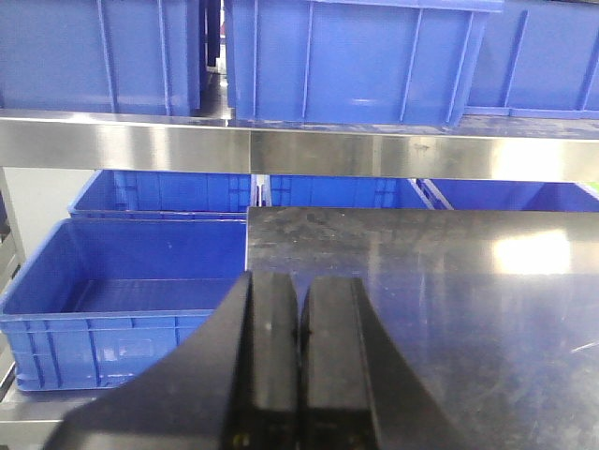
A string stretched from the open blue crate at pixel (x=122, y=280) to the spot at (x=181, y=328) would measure 42cm.
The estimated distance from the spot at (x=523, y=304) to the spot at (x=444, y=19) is 35cm.
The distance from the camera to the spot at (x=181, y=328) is 77cm.
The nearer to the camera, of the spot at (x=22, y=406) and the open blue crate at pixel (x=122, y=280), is the spot at (x=22, y=406).
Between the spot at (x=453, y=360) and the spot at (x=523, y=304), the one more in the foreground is the spot at (x=453, y=360).
